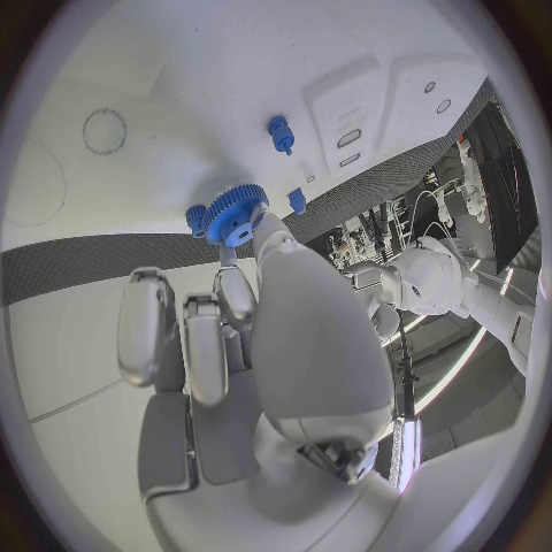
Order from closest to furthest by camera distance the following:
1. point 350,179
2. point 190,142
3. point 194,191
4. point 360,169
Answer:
point 190,142 < point 194,191 < point 360,169 < point 350,179

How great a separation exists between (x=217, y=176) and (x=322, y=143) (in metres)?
0.093

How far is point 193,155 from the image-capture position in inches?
3.38

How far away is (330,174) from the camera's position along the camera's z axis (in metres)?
0.166

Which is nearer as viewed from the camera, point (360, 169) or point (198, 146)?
point (198, 146)

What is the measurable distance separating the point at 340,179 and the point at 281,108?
164 millimetres

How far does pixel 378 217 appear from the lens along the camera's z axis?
0.611 metres

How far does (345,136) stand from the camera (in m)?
0.107

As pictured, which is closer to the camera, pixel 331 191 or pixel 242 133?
pixel 242 133

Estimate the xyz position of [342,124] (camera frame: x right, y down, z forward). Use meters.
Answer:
(0.057, -0.097, 0.094)

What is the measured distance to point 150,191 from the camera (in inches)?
3.56

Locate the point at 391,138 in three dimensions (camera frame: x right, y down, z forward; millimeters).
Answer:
(138, -127, 119)

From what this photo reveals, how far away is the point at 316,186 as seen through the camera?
0.204 meters

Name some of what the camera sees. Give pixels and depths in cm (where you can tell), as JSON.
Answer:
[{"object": "gear", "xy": [236, 214]}, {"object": "board", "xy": [138, 69]}, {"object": "small blue peg", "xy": [297, 201], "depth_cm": 18.9}]

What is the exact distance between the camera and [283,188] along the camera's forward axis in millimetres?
177

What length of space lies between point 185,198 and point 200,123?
0.213ft

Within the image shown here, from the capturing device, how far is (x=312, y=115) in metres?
0.084

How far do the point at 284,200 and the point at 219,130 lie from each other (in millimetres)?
143
